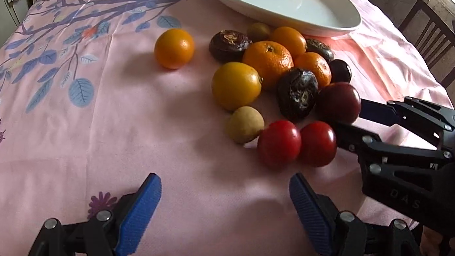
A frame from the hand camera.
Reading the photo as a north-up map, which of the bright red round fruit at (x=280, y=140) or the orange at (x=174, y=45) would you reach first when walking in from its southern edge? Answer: the bright red round fruit
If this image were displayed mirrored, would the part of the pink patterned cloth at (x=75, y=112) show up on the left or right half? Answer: right
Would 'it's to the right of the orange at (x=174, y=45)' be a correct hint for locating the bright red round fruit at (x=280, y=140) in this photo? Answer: yes
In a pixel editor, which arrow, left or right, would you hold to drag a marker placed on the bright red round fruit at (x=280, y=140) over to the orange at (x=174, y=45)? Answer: left
